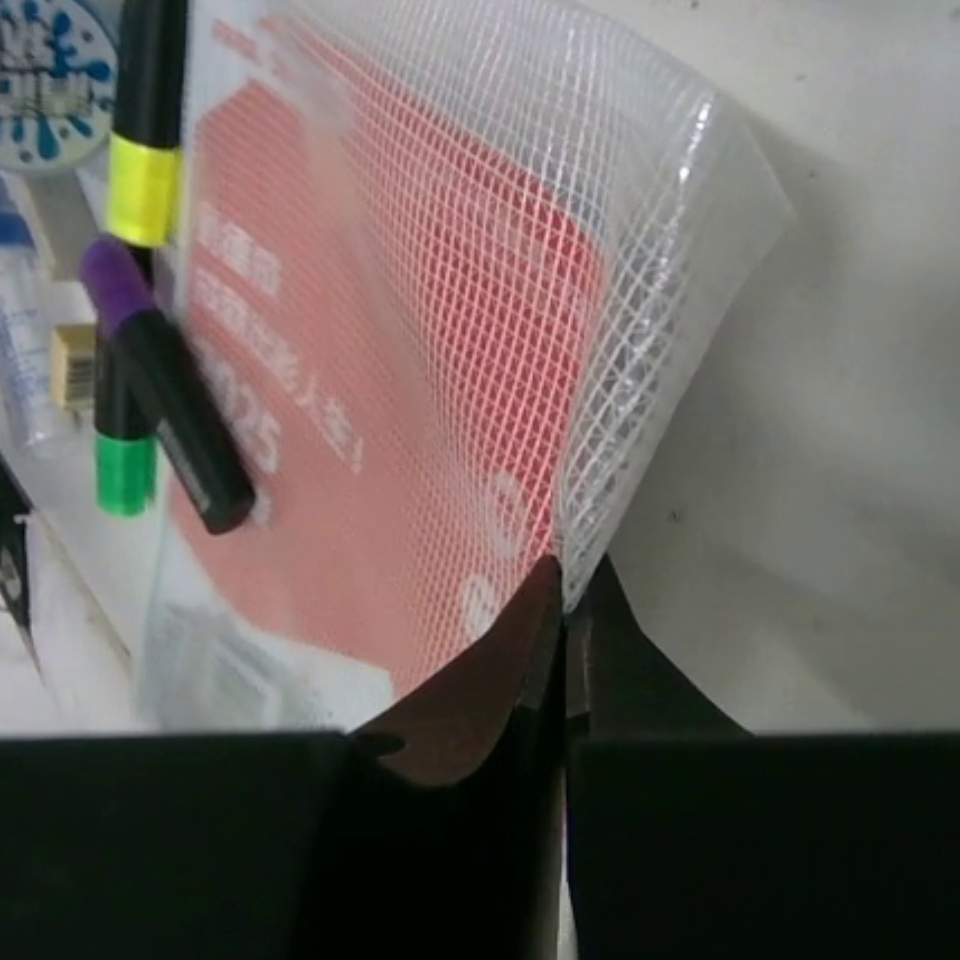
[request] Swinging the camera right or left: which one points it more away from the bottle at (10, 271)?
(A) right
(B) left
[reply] (A)
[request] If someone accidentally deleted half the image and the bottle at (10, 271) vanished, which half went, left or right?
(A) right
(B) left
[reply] (B)
